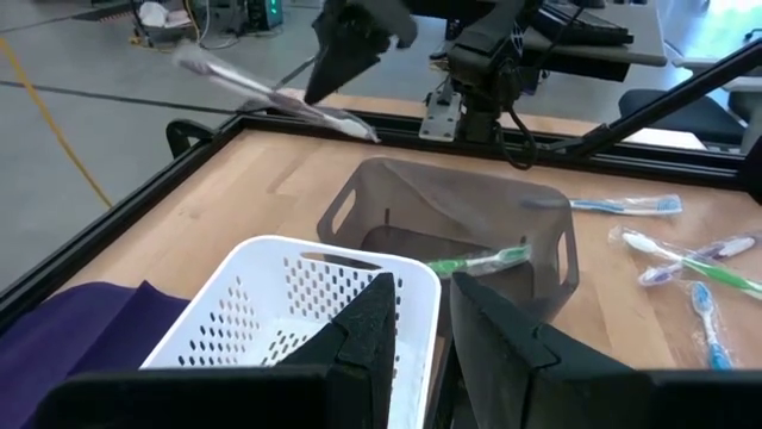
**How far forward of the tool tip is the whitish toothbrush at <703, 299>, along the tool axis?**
20.5cm

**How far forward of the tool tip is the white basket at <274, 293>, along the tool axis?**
17.0cm

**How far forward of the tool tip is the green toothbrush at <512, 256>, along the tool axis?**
24.2cm

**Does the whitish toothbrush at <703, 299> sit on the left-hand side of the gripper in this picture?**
no

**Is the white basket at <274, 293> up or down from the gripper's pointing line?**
down

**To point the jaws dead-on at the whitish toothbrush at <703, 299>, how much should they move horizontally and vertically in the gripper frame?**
right by 27.8cm and down by 13.2cm

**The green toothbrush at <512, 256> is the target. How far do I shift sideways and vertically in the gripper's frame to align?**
right by 11.3cm and down by 10.7cm

